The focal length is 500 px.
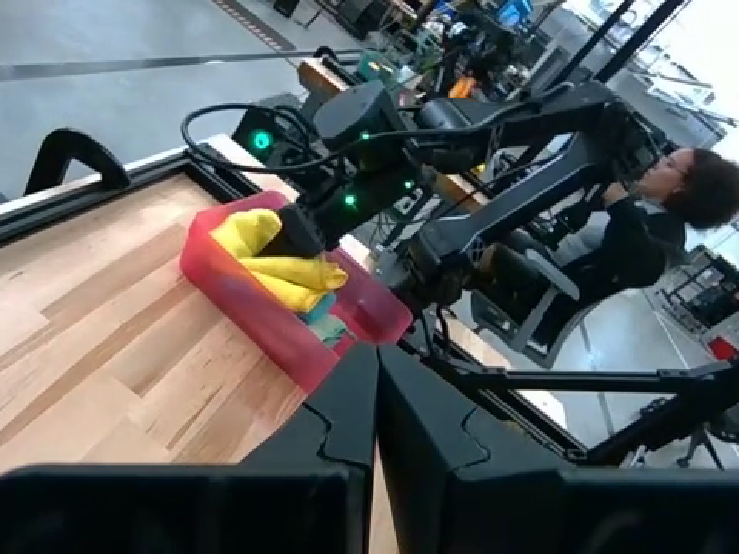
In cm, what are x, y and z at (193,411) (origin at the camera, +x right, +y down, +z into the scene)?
(-15.6, 11.9, 42.9)

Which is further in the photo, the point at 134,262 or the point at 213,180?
the point at 213,180

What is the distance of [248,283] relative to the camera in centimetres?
51.2

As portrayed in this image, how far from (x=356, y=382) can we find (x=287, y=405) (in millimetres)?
442

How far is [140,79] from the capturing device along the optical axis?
275.5 centimetres

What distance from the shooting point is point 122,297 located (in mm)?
467

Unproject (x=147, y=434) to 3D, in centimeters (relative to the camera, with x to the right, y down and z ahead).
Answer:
(-17.9, 12.7, 38.7)

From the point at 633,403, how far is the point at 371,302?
2.93 metres

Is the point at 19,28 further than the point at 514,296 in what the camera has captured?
Yes

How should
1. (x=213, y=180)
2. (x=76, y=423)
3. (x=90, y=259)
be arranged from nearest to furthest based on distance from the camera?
(x=76, y=423) < (x=90, y=259) < (x=213, y=180)

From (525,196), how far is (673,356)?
456.7 centimetres

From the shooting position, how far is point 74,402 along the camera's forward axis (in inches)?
14.52

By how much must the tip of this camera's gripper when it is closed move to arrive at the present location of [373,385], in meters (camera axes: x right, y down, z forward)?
(-0.002, -0.002, -0.028)

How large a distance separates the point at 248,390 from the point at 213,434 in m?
0.07

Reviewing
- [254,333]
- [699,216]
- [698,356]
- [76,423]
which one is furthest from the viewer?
[698,356]

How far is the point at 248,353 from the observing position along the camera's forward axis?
0.52 meters

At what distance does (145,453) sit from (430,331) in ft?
1.44

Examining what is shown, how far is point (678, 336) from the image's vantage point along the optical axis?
483.6 centimetres

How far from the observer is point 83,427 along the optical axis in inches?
14.18

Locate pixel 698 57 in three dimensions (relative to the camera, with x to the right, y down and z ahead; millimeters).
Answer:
(2664, -1782, 4207)

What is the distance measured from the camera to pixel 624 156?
0.55 m

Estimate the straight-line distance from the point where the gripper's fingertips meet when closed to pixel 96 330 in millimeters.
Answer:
399

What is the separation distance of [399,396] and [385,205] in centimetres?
46.6

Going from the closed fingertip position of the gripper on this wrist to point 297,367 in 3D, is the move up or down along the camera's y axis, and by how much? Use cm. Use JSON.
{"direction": "down", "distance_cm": 7.6}

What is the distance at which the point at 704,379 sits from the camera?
646mm

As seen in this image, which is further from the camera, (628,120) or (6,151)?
(6,151)

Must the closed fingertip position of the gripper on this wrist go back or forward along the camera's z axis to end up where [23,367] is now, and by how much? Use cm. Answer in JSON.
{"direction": "forward", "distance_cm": 25.3}
